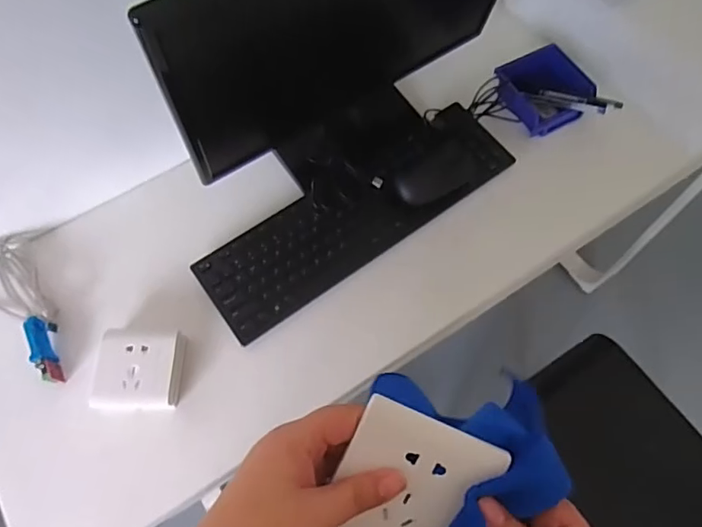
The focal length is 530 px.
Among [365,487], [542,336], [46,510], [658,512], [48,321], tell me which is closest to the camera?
[365,487]

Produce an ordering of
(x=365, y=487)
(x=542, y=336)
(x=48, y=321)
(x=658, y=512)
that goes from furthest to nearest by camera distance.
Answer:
(x=542, y=336) > (x=658, y=512) > (x=48, y=321) > (x=365, y=487)

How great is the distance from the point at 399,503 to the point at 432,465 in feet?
0.106

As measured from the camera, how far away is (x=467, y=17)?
797 millimetres

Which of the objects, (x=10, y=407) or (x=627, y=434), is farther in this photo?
(x=627, y=434)

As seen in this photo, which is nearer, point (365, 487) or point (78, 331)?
point (365, 487)

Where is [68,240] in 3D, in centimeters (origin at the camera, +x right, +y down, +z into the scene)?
(-37.6, -3.1, 70.3)

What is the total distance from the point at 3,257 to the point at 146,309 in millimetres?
207

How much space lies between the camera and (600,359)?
982 millimetres

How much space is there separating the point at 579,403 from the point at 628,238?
0.520m

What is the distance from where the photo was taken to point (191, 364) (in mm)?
649

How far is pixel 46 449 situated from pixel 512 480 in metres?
0.526

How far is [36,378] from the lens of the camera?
23.79 inches

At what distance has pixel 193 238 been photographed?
0.687m

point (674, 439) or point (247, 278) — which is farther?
point (674, 439)

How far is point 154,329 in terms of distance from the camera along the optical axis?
2.150 ft

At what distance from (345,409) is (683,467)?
0.844 m

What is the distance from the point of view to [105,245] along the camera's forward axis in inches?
27.36

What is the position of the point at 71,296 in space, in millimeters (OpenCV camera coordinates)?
(-356, 42, 674)

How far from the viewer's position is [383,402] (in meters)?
0.303

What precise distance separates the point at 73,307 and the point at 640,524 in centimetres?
94.0

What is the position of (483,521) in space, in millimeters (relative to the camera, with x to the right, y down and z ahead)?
(73, 142, 290)

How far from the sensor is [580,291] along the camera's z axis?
4.768 feet
